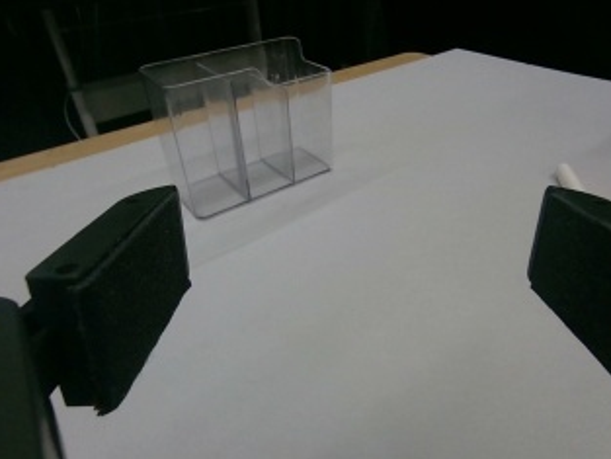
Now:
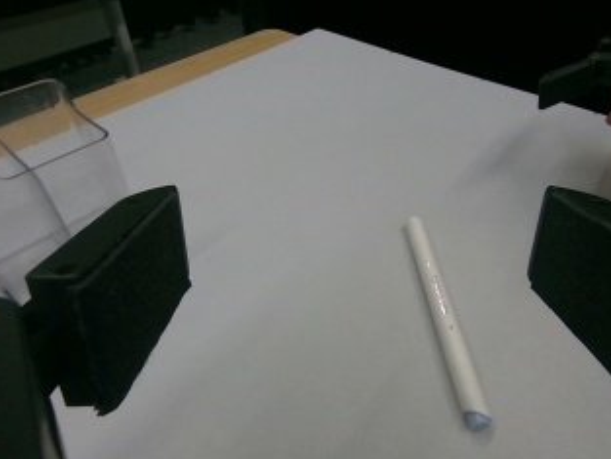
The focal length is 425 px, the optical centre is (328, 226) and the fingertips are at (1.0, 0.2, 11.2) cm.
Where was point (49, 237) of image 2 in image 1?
[281, 154]
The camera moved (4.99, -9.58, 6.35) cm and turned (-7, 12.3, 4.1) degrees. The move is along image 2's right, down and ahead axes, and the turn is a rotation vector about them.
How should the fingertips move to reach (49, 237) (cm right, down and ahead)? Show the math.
In image 1: (281, 154)
Lens distortion: small
With the camera's turn undone = (281, 154) rotated by (7, -12.3, -4.1) degrees = (174, 101)
Disparity in y = 101 - 237 = -136 px
Pixels from centre = 101 - 226 = -125 px
Depth = (focal length * move down - pixels from centre * move ahead) / disparity = (425 * (-9.58) - (-125) * 6.35) / (-136) = (-4071.5 - (-793.75)) / (-136) = -3277.75 / (-136) = 24.1 cm
Right of the camera = (x - centre x) * depth / focal length = (49 - 328) * 24.1 / 425 = -15.8 cm
Down from the camera = (y - centre y) * depth / focal length = (237 - 226) * 24.1 / 425 = 0.6 cm
From the fingertips = (right, down, depth) - fingertips = (-15.8, 0.6, 24.1) - (1.0, 0.2, 11.2) = (-16.8, 0.4, 12.9) cm
If I closed now, would that point be between the fingertips? no
